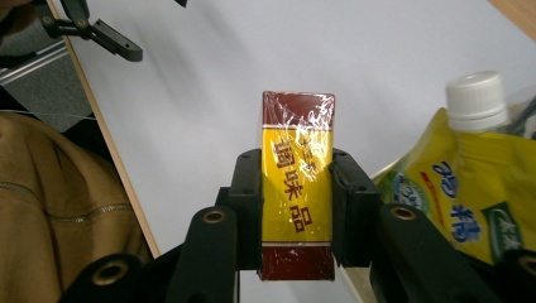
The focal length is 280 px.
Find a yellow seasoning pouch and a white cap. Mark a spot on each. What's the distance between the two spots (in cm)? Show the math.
Yellow seasoning pouch: at (298, 111), depth: about 9.6 cm
White cap: at (475, 92), depth: about 11.2 cm
Gap across the image: about 7.5 cm
Depth gap = 11.2 - 9.6 = 1.6 cm
Distance = sqrt(gap across the image^2 + depth gap^2) = sqrt(7.5^2 + 1.6^2) = 7.7 cm
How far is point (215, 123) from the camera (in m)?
0.337
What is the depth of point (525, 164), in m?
0.104
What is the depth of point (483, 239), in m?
0.134
